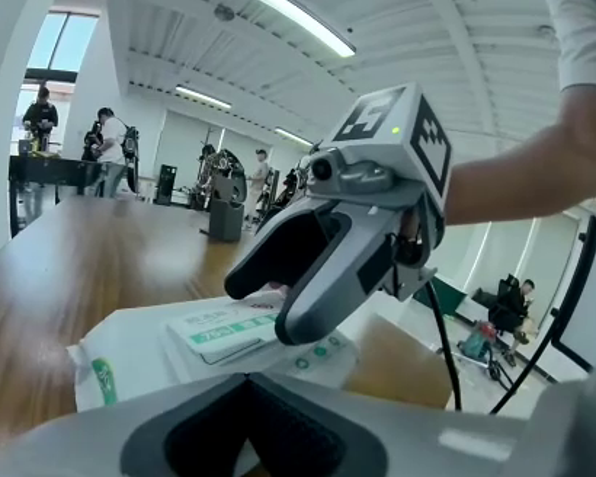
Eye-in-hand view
Tell me how far into the scene the surface at (297, 358) sits, measured from the camera.
Answer:
approx. 13.2 cm
Need the closer of the surface at (346, 182) and the surface at (92, 384) to the camera.
Answer:
the surface at (92, 384)
Report the depth value at the surface at (80, 135).
Answer:
approx. 318.3 cm
The surface at (182, 102) or the surface at (358, 285), which one's closer?
Answer:
the surface at (358, 285)
i need the depth for the surface at (146, 354)
Answer:
approx. 9.4 cm
What is the direct line distance between the surface at (80, 135) and the surface at (146, 354)?
Answer:
approx. 605.9 cm
